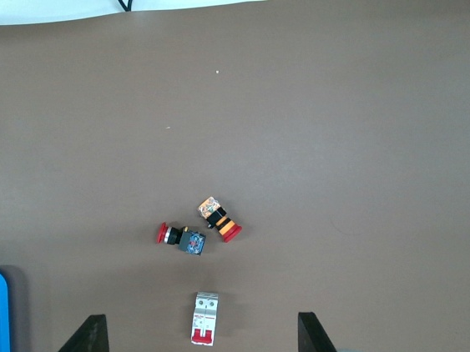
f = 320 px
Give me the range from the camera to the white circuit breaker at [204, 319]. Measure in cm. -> About 50.3 centimeters.
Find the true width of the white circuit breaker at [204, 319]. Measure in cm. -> About 3.5 centimeters.
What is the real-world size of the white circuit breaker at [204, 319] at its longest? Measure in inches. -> About 3.2 inches.
